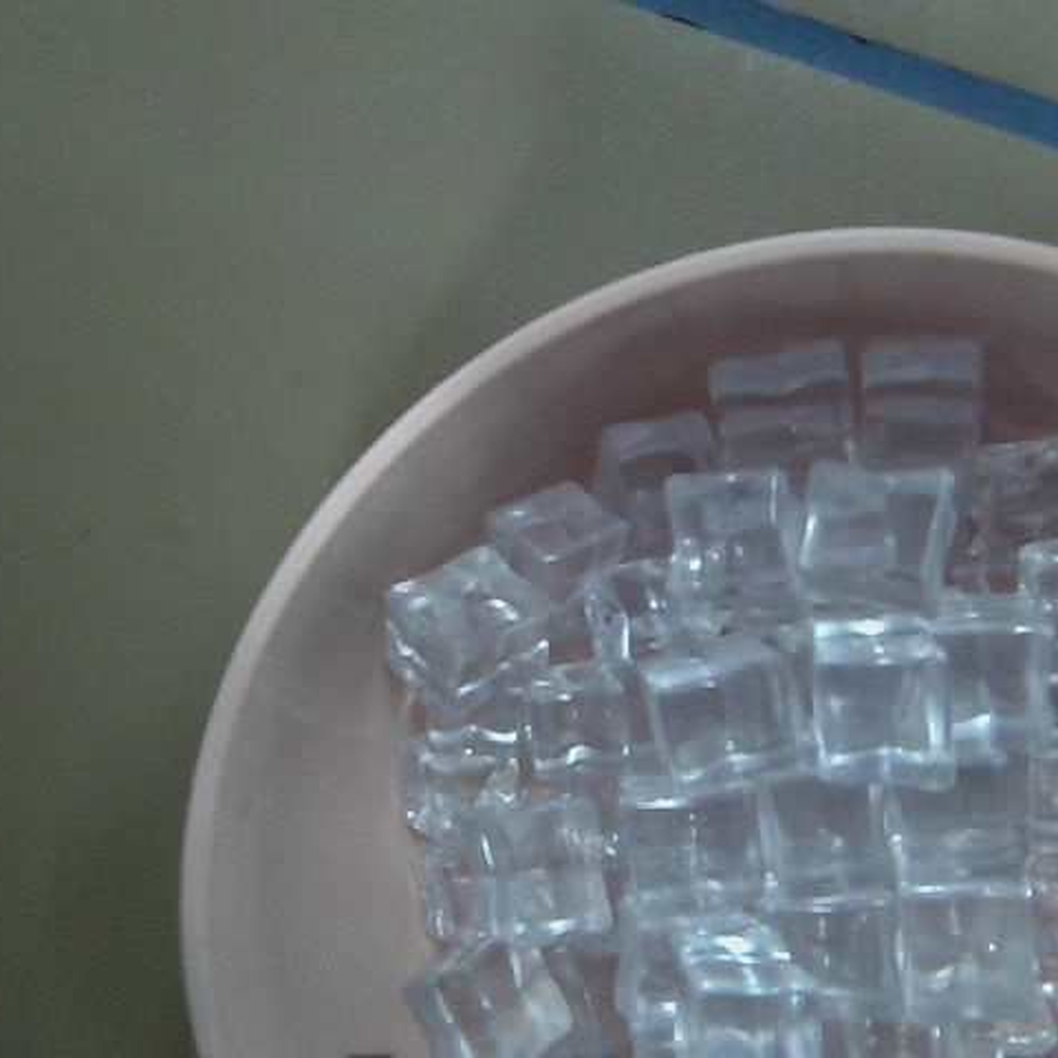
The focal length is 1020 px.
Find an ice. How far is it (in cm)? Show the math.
Pixel: (878, 530)
Edges: (800, 534), (950, 540)
Apparent size = sqrt((950 - 800)^2 + (540 - 534)^2) = 150 px
Real size: about 2.7 cm
Distance from the camera = focal length * real size / apparent size = 1020 * 2.7 / 150 = 18.4 cm
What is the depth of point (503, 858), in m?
0.197
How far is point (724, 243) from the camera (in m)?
0.238
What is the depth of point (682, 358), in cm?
17.4
